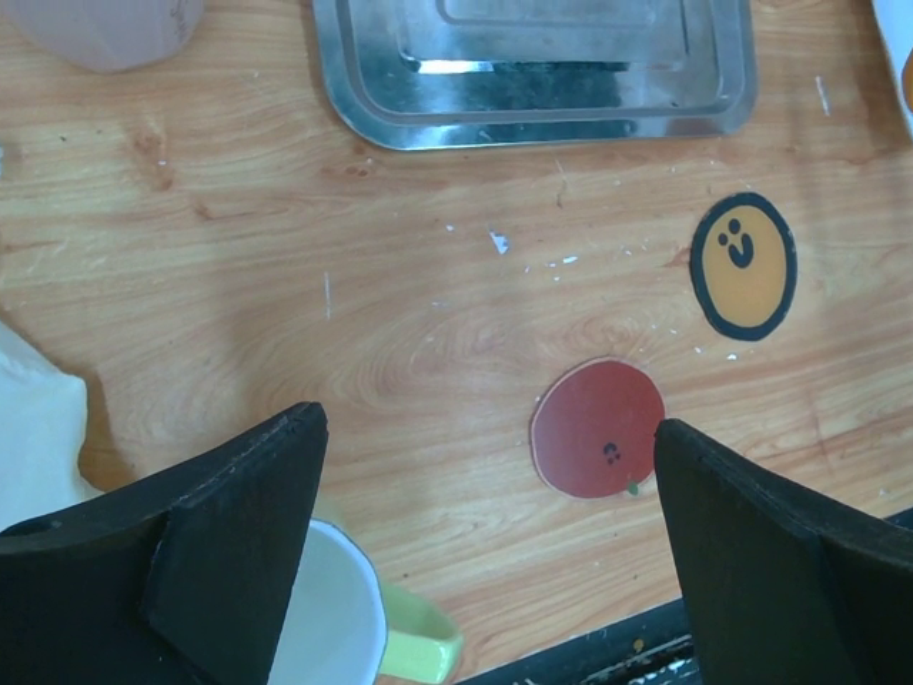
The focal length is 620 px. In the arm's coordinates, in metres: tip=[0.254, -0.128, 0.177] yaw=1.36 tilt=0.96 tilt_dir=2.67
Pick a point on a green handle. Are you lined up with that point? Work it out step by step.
Green handle: pixel (424, 648)
Where the gripper would land if lowered vertically: (376, 397)
Error right in the picture ≈ 0.003 m
Error up in the picture ≈ -0.084 m
Picture right, in the arm's axes = (cos(yaw), sin(yaw)) = (cos(1.36), sin(1.36)) = (0.209, 0.978)
Picture up, in the arm's axes = (-sin(yaw), cos(yaw)) = (-0.978, 0.209)
Move = error right × picture right + error up × picture up = 0.003 × (0.209, 0.978) + (-0.084) × (-0.978, 0.209) = (0.083, -0.015) m
Goal = tip + move = (0.254, -0.128) + (0.083, -0.015) = (0.337, -0.143) m
Distance to move = √(0.083² + (-0.015)²) = 0.084 m
Lined up (within 0.02 m)? 0.084 ≥ 0.02, so no
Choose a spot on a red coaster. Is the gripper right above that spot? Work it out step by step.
Red coaster: pixel (599, 413)
Where the gripper would land if lowered vertically: (376, 397)
Error right in the picture ≈ 0.127 m
Error up in the picture ≈ -0.009 m
Picture right, in the arm's axes = (cos(yaw), sin(yaw)) = (cos(1.36), sin(1.36)) = (0.209, 0.978)
Picture up, in the arm's axes = (-sin(yaw), cos(yaw)) = (-0.978, 0.209)
Move = error right × picture right + error up × picture up = 0.127 × (0.209, 0.978) + (-0.009) × (-0.978, 0.209) = (0.035, 0.122) m
Goal = tip + move = (0.254, -0.128) + (0.035, 0.122) = (0.289, -0.006) m
Distance to move = √(0.035² + 0.122²) = 0.127 m
Lined up (within 0.02 m)? 0.127 ≥ 0.02, so no
